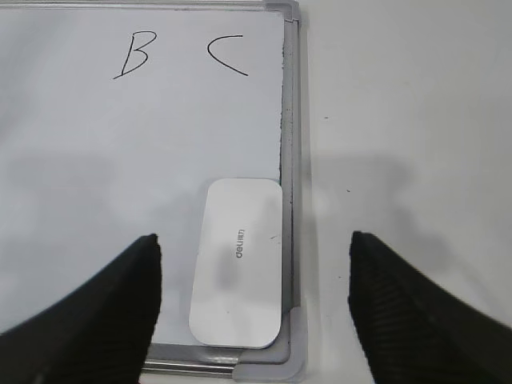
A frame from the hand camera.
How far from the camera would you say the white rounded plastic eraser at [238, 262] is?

28.0 centimeters

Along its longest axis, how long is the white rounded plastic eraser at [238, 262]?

13.3 centimeters

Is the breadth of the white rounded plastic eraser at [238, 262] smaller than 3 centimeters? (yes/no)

no

